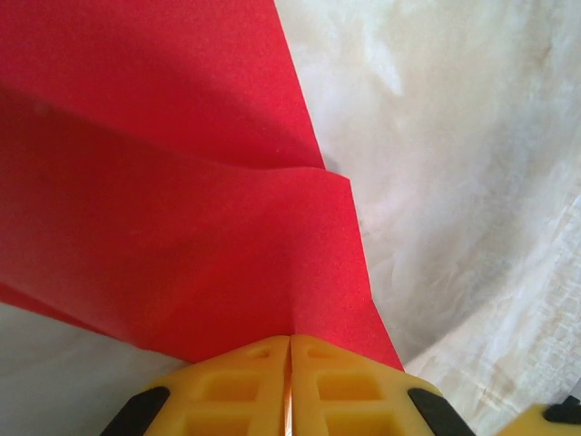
Need depth of the spot at pixel column 313, row 252 from the camera. Measure in centimeters. Reply in plain English.
In this image, the depth of the spot at pixel column 313, row 252 is roughly 8.5cm.
Need depth of the spot at pixel column 356, row 157 from the camera. Measure in centimeters. Reply in plain English.
In this image, the depth of the spot at pixel column 356, row 157 is roughly 8.8cm.
Need depth of the spot at pixel column 253, row 393 from the camera. Measure in centimeters. Reply in plain English.
In this image, the depth of the spot at pixel column 253, row 393 is roughly 7.0cm.
Need depth of the folded red paper at column 173, row 227 from the camera. Measure in centimeters. Reply in plain English.
In this image, the depth of the folded red paper at column 173, row 227 is roughly 6.3cm.
Need depth of the spot at pixel column 24, row 391 from the camera. Measure in centimeters. Reply in plain English.
In this image, the depth of the spot at pixel column 24, row 391 is roughly 5.9cm.
Need depth of the spot at pixel column 405, row 101 from the camera. Measure in centimeters. Reply in plain English.
In this image, the depth of the spot at pixel column 405, row 101 is roughly 9.3cm.
